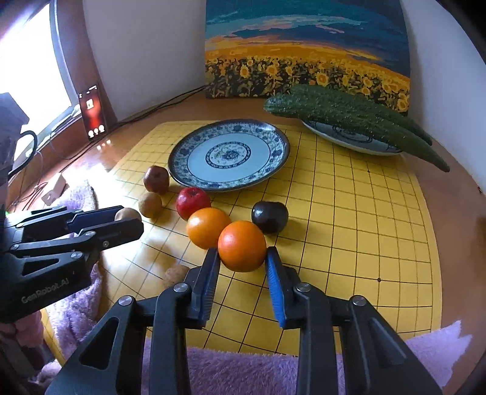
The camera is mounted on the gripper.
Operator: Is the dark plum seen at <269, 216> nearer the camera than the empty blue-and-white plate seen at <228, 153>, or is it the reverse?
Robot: dark plum
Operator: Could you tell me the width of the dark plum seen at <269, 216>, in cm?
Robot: 2.8
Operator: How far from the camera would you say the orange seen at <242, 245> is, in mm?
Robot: 105
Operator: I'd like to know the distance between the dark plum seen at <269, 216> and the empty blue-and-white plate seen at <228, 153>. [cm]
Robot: 12.0
